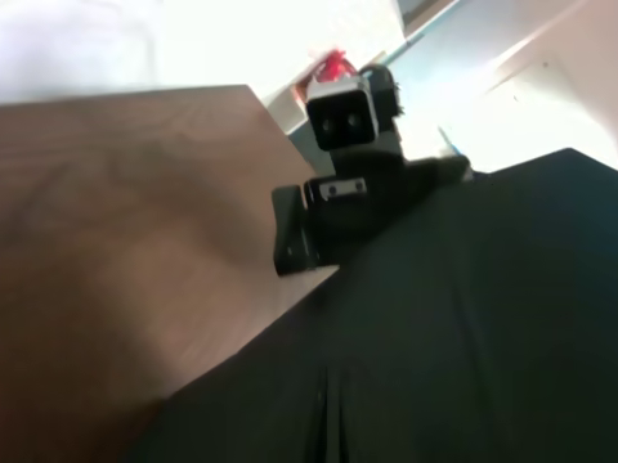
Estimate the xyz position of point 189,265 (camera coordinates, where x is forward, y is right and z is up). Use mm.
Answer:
(457, -127, -37)

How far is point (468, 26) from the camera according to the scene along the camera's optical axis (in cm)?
276.6

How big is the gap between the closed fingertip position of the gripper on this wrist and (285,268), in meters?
0.165

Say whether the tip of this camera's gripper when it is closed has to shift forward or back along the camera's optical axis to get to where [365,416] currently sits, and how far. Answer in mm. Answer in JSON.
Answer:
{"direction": "back", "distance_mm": 29}

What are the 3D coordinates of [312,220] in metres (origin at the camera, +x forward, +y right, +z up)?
(0.310, 0.003, 0.008)

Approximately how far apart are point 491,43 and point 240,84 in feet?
8.537

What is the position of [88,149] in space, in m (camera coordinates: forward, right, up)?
(0.430, -0.222, 0.082)

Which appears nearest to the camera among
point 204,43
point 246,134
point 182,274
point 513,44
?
point 182,274

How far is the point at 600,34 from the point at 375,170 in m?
3.713

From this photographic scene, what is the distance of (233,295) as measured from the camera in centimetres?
48.7

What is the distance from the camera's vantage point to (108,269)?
0.370 meters

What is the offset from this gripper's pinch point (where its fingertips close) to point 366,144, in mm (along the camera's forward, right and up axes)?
(195, 36, 94)

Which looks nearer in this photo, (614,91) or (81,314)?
(81,314)

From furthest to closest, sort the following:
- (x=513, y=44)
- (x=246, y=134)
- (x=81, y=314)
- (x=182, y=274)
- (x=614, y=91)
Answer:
(x=614, y=91), (x=513, y=44), (x=246, y=134), (x=182, y=274), (x=81, y=314)

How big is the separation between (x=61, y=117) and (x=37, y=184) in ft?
0.329

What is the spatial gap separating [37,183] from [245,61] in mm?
538

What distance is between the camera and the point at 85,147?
431 millimetres

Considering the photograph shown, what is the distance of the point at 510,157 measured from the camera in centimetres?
340.1

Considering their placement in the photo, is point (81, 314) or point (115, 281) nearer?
point (81, 314)

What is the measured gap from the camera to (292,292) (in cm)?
60.1

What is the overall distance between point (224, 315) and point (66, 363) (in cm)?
17.6

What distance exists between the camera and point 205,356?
0.402m

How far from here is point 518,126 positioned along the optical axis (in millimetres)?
3316

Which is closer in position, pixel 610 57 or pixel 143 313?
pixel 143 313

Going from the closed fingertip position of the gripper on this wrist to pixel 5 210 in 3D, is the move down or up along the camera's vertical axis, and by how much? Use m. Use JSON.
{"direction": "up", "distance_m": 0.050}

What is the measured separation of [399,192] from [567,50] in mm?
3634

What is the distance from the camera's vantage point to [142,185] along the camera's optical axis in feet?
1.530
